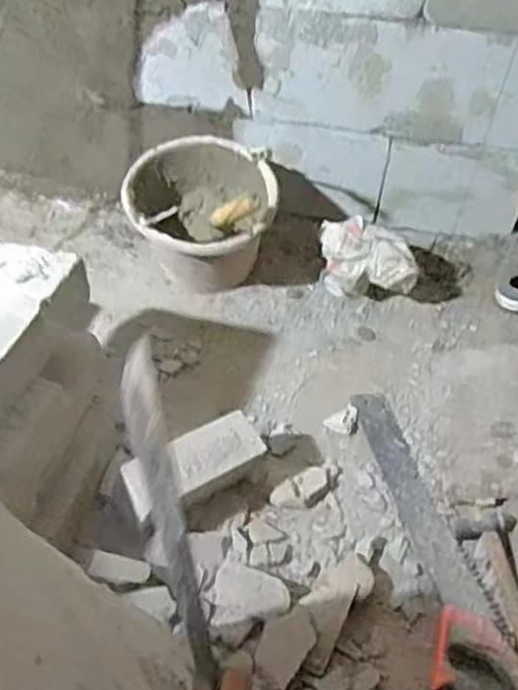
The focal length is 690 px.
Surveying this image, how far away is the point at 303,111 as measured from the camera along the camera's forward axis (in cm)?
132.8

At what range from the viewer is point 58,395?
924 mm

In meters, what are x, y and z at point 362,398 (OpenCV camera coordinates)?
(0.178, 0.094, 1.183)

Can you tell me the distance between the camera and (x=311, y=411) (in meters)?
1.158

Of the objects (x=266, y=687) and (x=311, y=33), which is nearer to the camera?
(x=266, y=687)

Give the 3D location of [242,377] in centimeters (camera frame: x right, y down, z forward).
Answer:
(-2.9, 5.8, 119.7)

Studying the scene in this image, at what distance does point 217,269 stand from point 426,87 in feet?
1.636

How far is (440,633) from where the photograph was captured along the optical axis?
2.844 feet

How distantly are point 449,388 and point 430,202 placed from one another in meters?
0.425

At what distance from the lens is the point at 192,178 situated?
1345mm

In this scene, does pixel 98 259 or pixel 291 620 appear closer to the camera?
pixel 291 620

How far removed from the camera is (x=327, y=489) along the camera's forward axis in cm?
104.5

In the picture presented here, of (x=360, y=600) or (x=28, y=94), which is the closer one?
(x=360, y=600)

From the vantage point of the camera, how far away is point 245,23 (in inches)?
48.40

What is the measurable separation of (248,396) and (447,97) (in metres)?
0.652

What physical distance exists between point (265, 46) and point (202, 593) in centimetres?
93.5

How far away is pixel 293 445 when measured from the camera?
1116 millimetres

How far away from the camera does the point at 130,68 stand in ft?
4.324

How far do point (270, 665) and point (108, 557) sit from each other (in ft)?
0.795

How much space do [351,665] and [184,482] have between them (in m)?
0.317

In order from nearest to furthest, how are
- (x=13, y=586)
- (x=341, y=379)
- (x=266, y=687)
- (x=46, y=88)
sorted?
1. (x=13, y=586)
2. (x=266, y=687)
3. (x=341, y=379)
4. (x=46, y=88)

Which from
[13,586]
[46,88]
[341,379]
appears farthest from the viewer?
[46,88]

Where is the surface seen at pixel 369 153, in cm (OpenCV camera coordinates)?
(21.5, -37.3, 136.9)
